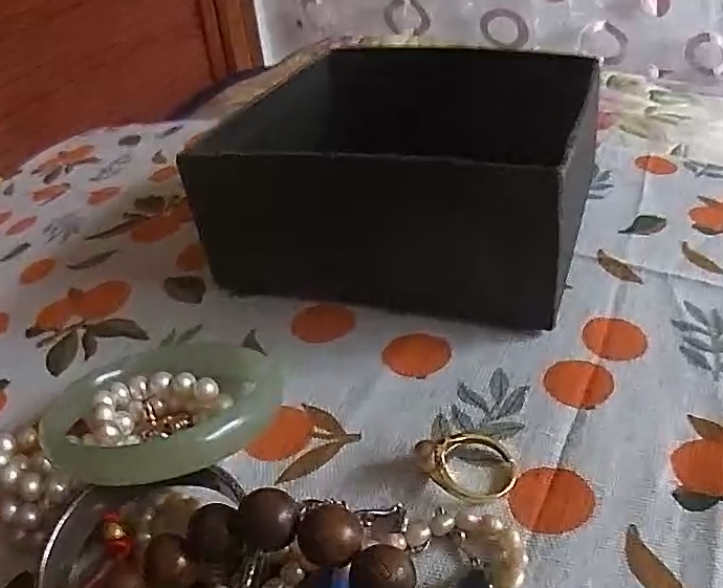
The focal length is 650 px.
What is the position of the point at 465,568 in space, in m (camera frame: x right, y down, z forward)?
(0.023, 0.061, 0.135)

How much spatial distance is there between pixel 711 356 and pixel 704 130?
0.985m

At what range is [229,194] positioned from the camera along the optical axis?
211mm

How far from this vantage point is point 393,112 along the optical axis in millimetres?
301

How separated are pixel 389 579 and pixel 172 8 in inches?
51.97

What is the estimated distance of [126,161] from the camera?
38.1cm

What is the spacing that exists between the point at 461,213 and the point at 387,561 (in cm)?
10.1

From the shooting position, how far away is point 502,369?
18.6 cm

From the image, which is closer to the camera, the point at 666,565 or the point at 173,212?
the point at 666,565

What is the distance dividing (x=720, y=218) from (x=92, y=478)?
252 mm

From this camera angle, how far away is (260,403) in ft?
0.536

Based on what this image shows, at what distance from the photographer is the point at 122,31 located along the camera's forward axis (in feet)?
3.572

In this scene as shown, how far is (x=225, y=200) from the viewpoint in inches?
8.38

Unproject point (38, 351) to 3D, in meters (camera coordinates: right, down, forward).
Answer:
(-0.128, 0.017, 0.233)

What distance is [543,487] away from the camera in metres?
0.150

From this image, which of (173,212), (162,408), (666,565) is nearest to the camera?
(666,565)

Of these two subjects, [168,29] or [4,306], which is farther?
[168,29]

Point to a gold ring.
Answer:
(474, 464)

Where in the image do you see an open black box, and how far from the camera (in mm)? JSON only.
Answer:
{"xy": [385, 239], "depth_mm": 198}

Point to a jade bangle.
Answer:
[154,464]

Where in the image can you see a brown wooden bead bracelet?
[264,517]
